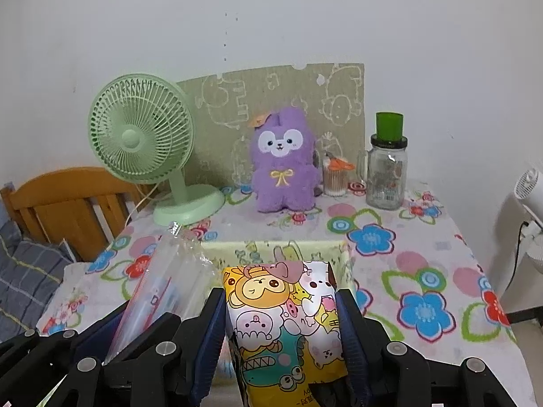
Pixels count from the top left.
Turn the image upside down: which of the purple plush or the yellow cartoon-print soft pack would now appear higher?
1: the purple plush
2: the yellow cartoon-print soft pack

2

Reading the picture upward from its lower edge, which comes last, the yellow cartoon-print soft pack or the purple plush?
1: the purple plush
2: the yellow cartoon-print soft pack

1

